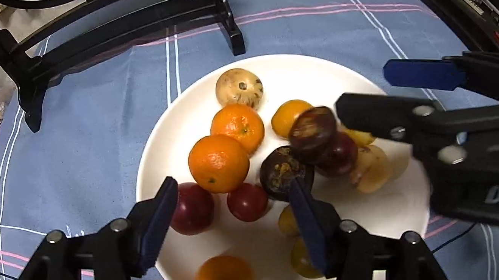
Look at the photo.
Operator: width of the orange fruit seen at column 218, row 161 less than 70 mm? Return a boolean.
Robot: True
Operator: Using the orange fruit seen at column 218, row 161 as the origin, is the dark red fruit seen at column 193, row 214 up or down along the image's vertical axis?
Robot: Down
